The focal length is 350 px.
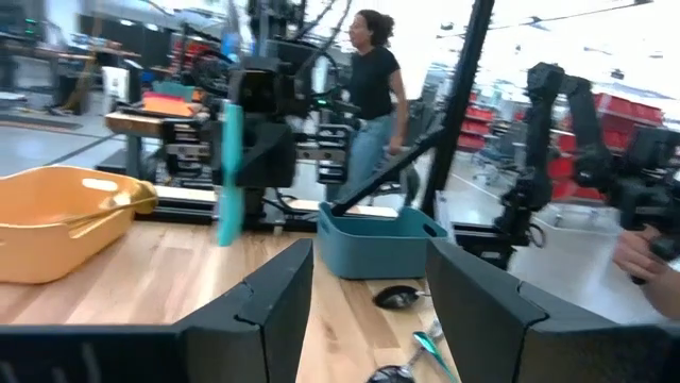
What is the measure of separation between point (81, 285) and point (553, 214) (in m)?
4.451

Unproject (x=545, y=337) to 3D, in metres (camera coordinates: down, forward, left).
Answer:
(0.023, 0.055, -0.033)

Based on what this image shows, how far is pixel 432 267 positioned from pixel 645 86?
17.216 feet

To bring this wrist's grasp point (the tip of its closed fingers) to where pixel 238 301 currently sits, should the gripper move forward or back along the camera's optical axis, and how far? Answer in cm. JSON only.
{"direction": "back", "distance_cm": 4.5}

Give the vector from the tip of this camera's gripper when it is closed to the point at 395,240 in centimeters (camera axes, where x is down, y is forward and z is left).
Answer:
(5.0, 40.3, -7.0)

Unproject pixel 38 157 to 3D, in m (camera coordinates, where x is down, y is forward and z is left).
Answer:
(-0.311, 2.920, 2.603)

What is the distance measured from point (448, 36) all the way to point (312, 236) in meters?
4.641

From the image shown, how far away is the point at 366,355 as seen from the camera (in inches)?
14.91

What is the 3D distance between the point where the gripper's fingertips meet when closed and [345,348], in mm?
315

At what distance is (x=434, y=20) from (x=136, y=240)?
480.8cm

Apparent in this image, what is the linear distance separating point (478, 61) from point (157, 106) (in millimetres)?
1546

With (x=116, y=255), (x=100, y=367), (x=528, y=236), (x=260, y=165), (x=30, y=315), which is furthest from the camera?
(x=528, y=236)

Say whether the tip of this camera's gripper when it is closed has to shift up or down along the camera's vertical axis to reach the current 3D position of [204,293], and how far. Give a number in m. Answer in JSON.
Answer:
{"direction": "down", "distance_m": 0.105}

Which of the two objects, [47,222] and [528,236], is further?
[528,236]

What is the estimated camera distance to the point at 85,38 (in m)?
4.183

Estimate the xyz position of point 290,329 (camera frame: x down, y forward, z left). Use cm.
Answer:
(3.0, 7.6, 1.1)

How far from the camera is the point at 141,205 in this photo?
53.2 cm

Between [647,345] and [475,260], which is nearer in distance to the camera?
[647,345]

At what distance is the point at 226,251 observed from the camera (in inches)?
21.22

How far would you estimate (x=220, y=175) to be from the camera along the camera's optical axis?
0.265 m

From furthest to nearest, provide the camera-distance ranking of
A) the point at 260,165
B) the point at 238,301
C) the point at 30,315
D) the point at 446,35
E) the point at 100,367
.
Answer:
the point at 446,35, the point at 30,315, the point at 260,165, the point at 238,301, the point at 100,367

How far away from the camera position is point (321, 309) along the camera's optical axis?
44.7 centimetres

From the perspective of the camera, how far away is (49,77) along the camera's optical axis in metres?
4.213

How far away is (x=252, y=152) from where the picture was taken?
0.284m

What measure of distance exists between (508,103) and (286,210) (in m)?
4.882

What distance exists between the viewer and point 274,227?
630mm

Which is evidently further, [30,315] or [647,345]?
[30,315]
